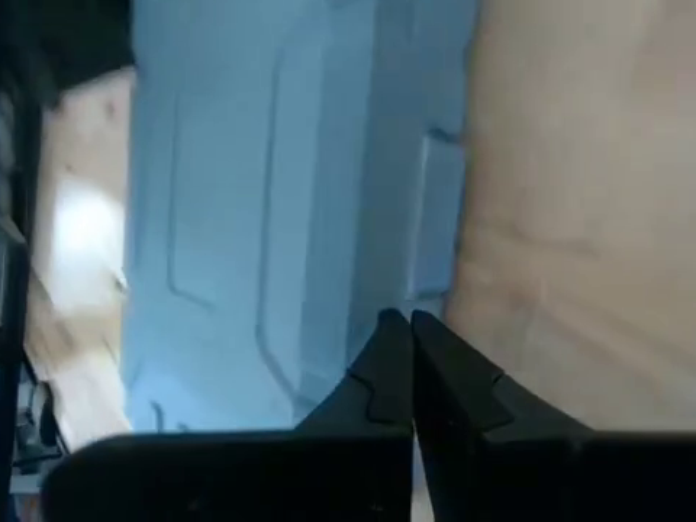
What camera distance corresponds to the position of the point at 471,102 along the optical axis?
13.5 cm

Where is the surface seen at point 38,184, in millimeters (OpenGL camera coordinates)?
(-296, 73, -465)

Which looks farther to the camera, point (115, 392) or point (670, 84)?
point (115, 392)

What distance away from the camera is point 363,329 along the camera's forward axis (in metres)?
0.11

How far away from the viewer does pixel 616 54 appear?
107 mm

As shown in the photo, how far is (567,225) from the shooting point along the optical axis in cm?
11.7

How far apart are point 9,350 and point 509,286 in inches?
21.79

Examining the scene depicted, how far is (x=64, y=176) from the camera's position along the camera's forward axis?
1.340 ft

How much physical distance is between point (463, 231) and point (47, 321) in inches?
18.09

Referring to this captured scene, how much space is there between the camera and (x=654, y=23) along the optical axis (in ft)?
0.33

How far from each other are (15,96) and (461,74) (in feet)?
0.52

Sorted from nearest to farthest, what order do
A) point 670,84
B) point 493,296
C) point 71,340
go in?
point 670,84
point 493,296
point 71,340

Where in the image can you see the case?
(274, 203)

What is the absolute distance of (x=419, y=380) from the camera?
0.282 feet

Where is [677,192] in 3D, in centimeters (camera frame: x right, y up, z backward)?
(7.3, 1.5, -9.9)

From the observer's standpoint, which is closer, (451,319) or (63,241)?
(451,319)

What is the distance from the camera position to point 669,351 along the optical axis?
102 mm

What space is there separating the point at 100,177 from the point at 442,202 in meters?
0.30
